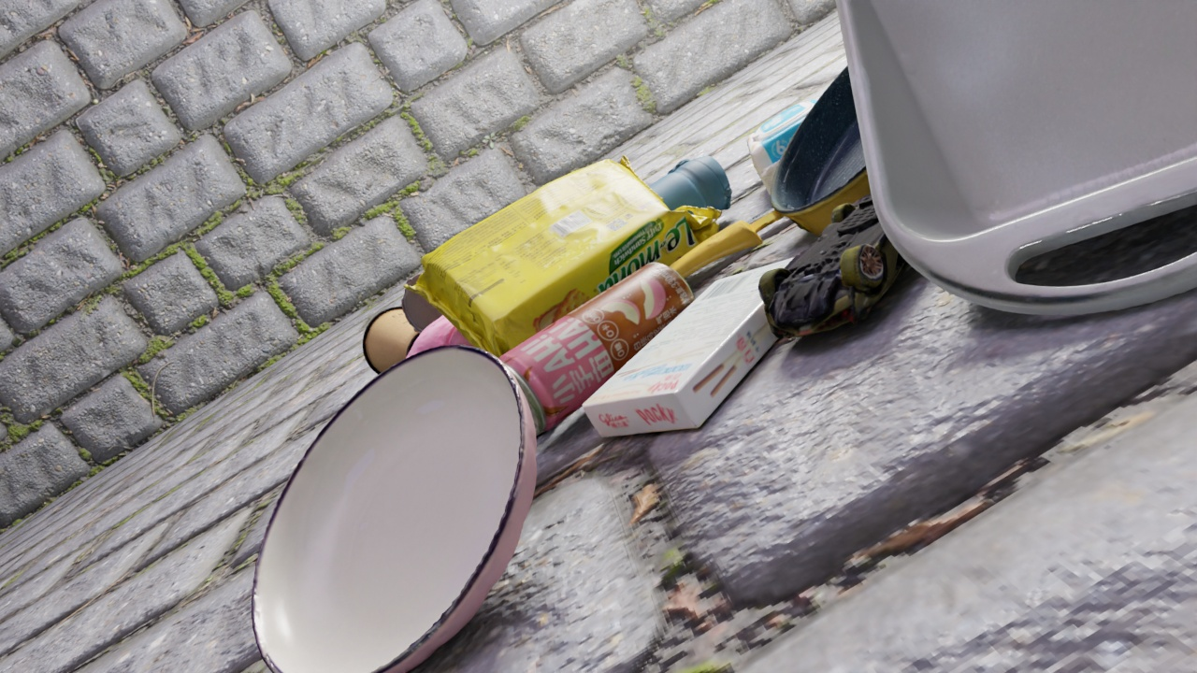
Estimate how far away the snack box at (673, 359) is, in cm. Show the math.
Edges: (600, 436), (788, 259)
True span: about 16.0 cm
Span in pixels = sqrt((788 - 600)^2 + (436 - 259)^2) = 258 px
Focal length: about 860 px
Depth = focal length * true span / span in pixels = 860 * 16.0 / 258 = 53.3 cm
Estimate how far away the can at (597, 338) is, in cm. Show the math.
Edges: (525, 393), (690, 287)
True span: about 13.4 cm
Span in pixels = sqrt((690 - 525)^2 + (393 - 287)^2) = 196 px
Depth = focal length * true span / span in pixels = 860 * 13.4 / 196 = 58.8 cm
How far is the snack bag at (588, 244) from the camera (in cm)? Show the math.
Edges: (441, 315), (721, 166)
True span: about 27.4 cm
Span in pixels = sqrt((721 - 441)^2 + (315 - 166)^2) = 317 px
Depth = focal length * true span / span in pixels = 860 * 27.4 / 317 = 74.3 cm
